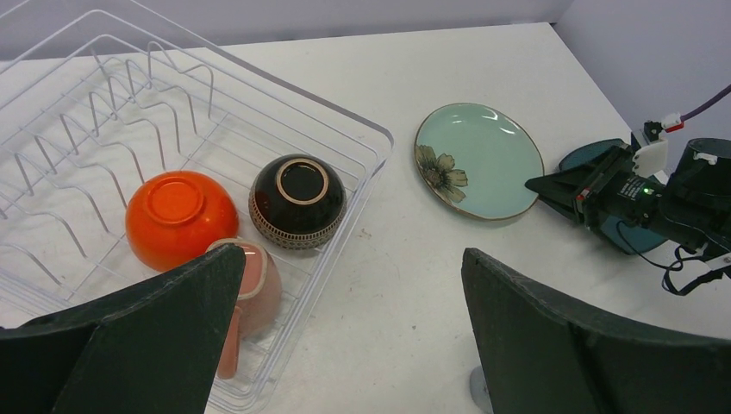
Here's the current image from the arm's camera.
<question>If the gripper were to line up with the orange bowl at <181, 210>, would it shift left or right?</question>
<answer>left</answer>
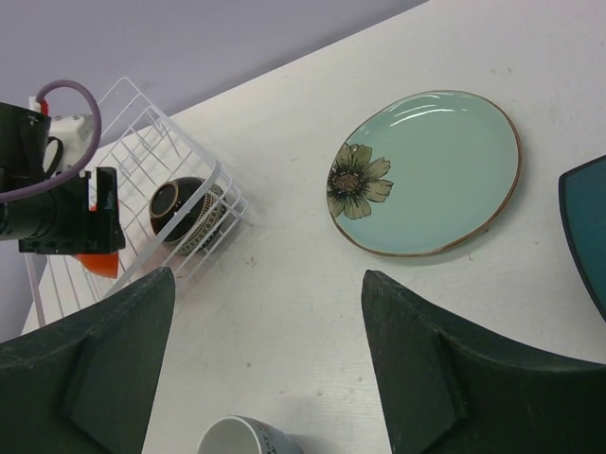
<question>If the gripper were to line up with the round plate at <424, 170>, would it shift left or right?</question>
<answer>right</answer>
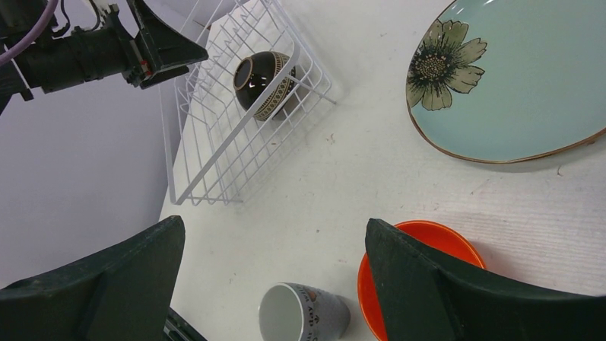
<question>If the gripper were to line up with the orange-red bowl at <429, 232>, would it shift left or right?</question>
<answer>right</answer>
